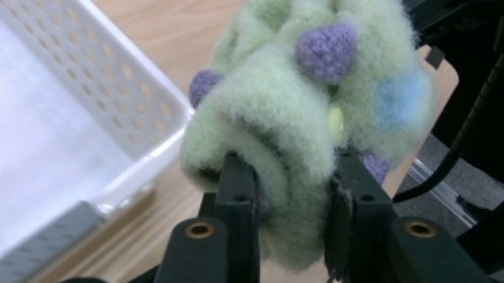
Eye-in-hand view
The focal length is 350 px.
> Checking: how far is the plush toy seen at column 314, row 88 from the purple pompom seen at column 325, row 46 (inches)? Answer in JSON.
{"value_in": 0.4}
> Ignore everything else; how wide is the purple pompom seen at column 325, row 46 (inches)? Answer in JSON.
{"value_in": 0.6}
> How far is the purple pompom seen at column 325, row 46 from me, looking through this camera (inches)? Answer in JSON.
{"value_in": 3.4}
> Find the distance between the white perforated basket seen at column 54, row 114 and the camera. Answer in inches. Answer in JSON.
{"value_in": 9.0}
